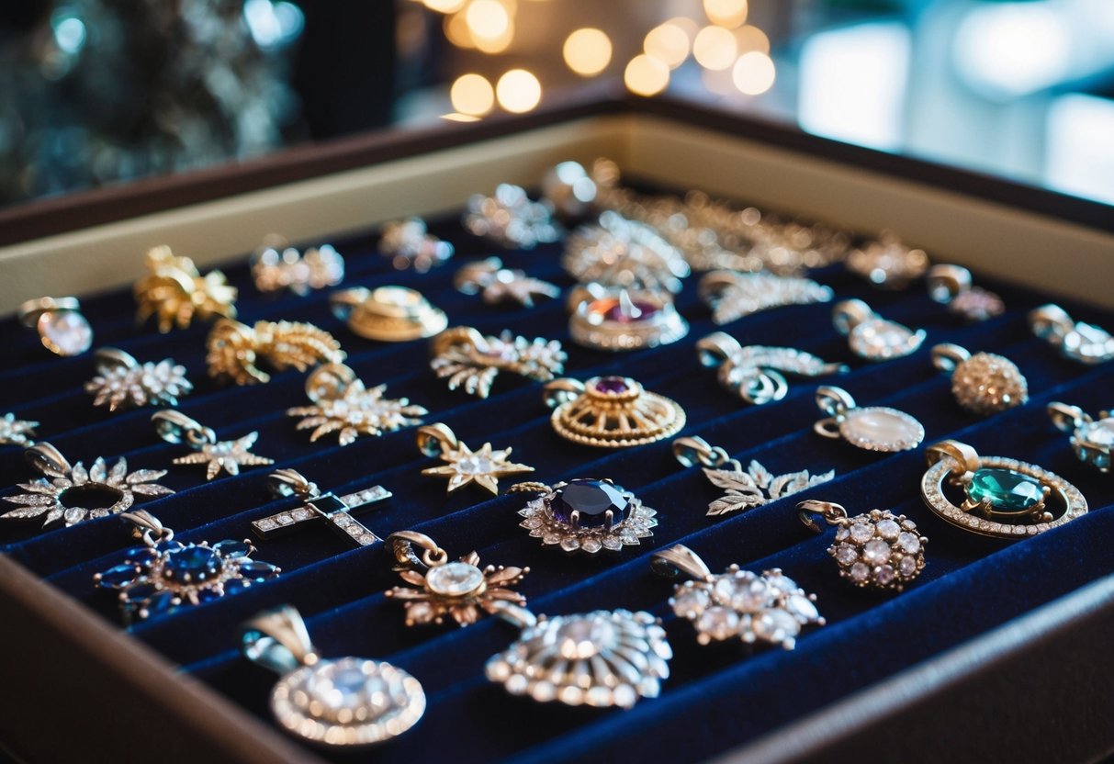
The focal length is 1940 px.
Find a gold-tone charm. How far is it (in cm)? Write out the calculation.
Position in the image: (448, 582)
Edges: (395, 569), (524, 601)
Apparent span = sqrt((524 - 395)^2 + (601 - 569)^2) = 133 px
Real span ≈ 1.8 cm
Distance = focal length * real span / apparent span = 1940 * 1.8 / 133 = 26.3 cm
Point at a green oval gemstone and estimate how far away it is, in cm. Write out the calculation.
Position in the image: (1005, 489)
Edges: (968, 483), (1042, 497)
Apparent span = sqrt((1042 - 968)^2 + (497 - 483)^2) = 75 px
Real span ≈ 1.1 cm
Distance = focal length * real span / apparent span = 1940 * 1.1 / 75 = 28.5 cm
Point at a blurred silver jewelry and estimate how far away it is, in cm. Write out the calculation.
Position in the image: (759, 366)
Edges: (700, 359), (846, 372)
Apparent span = sqrt((846 - 700)^2 + (372 - 359)^2) = 147 px
Real span ≈ 2.5 cm
Distance = focal length * real span / apparent span = 1940 * 2.5 / 147 = 33.0 cm
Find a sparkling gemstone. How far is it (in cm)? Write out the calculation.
Position in the image: (589, 502)
Edges: (549, 501), (627, 503)
Apparent span = sqrt((627 - 549)^2 + (503 - 501)^2) = 78 px
Real span ≈ 1.1 cm
Distance = focal length * real span / apparent span = 1940 * 1.1 / 78 = 27.4 cm
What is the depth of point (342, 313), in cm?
35.8
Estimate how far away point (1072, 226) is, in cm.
36.2
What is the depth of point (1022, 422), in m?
0.31
